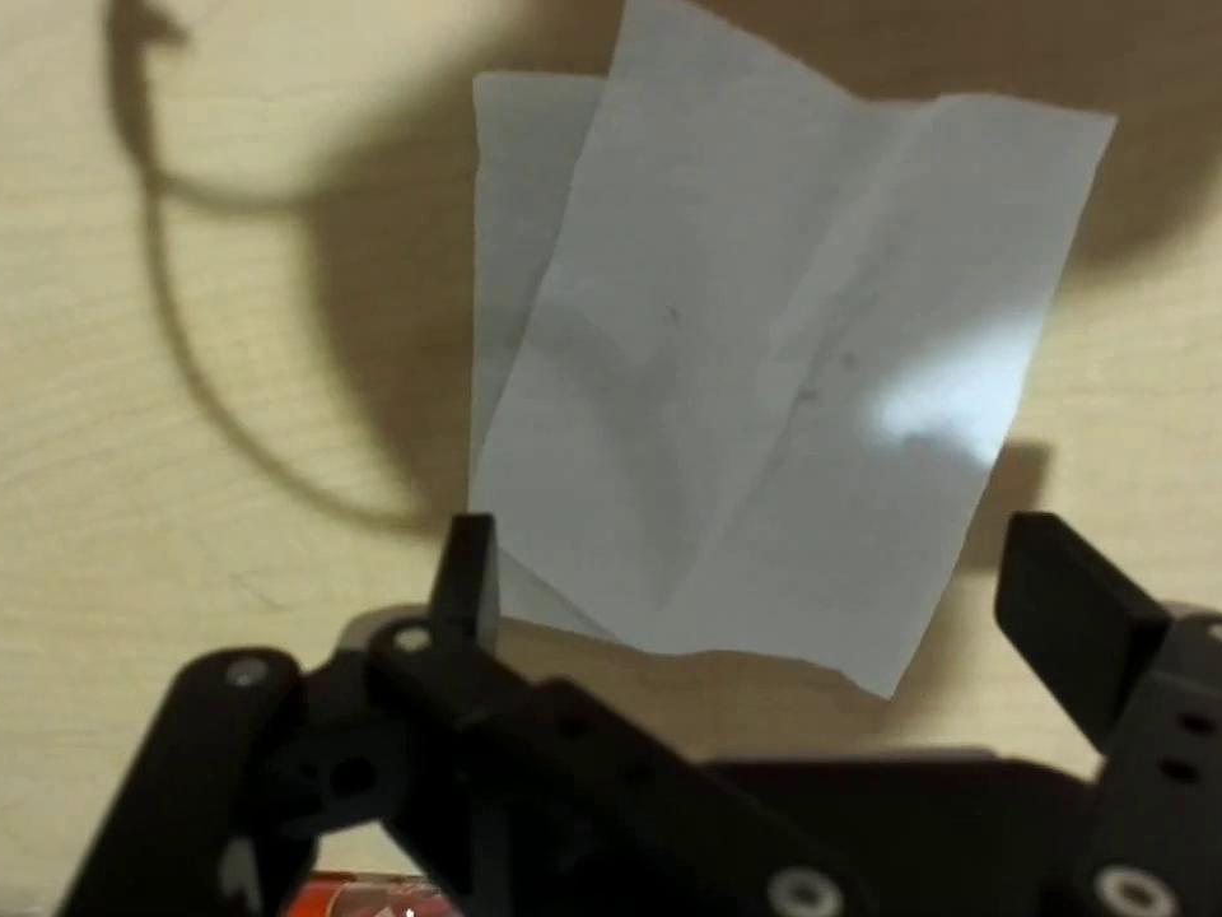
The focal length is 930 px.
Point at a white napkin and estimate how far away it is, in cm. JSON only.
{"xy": [797, 263], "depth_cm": 22.8}
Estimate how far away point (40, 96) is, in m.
0.24
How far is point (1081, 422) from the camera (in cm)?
23.2
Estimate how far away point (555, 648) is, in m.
0.29
